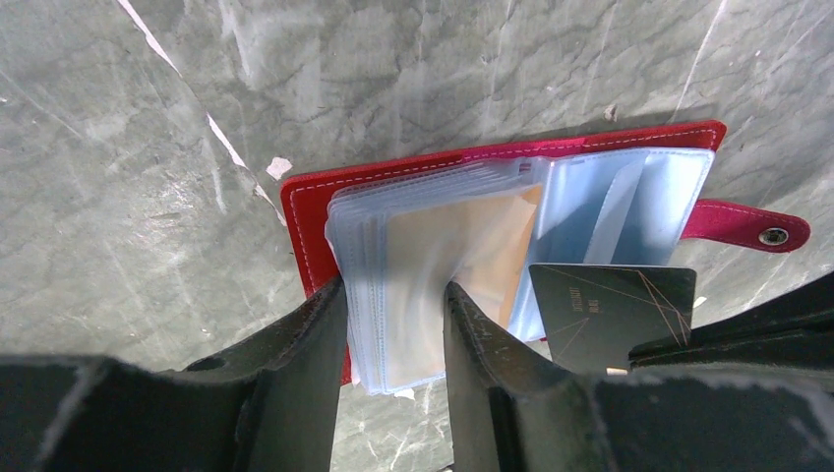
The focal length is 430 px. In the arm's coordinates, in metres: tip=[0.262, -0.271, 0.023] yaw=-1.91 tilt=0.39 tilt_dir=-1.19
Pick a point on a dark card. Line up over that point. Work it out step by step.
Dark card: at (612, 307)
Spot straight below the gripper: (398, 288)
Offset right in the picture ≈ 0.078 m
Offset up in the picture ≈ -0.013 m
Picture right, in the arm's axes = (cos(yaw), sin(yaw)) = (cos(-1.91), sin(-1.91)) = (-0.333, -0.943)
Picture up, in the arm's axes = (-sin(yaw), cos(yaw)) = (0.943, -0.333)
Move = offset right × picture right + offset up × picture up = 0.078 × (-0.333, -0.943) + (-0.013) × (0.943, -0.333) = (-0.038, -0.069) m
Target = tip + move = (0.262, -0.271) + (-0.038, -0.069) = (0.224, -0.340) m
Length of the move = √((-0.038)² + (-0.069)²) = 0.079 m
Lined up already (within 0.02 m)? 0.079 ≥ 0.02, so no
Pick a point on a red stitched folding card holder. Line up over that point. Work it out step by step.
Red stitched folding card holder: at (731, 223)
Spot straight below the gripper: (398, 288)
Offset right in the picture ≈ 0.152 m
Offset up in the picture ≈ -0.001 m
Picture right, in the arm's axes = (cos(yaw), sin(yaw)) = (cos(-1.91), sin(-1.91)) = (-0.333, -0.943)
Picture up, in the arm's axes = (-sin(yaw), cos(yaw)) = (0.943, -0.333)
Move = offset right × picture right + offset up × picture up = 0.152 × (-0.333, -0.943) + (-0.001) × (0.943, -0.333) = (-0.052, -0.143) m
Target = tip + move = (0.262, -0.271) + (-0.052, -0.143) = (0.210, -0.414) m
Length of the move = √((-0.052)² + (-0.143)²) = 0.152 m
Lined up already (within 0.02 m)? 0.152 ≥ 0.02, so no
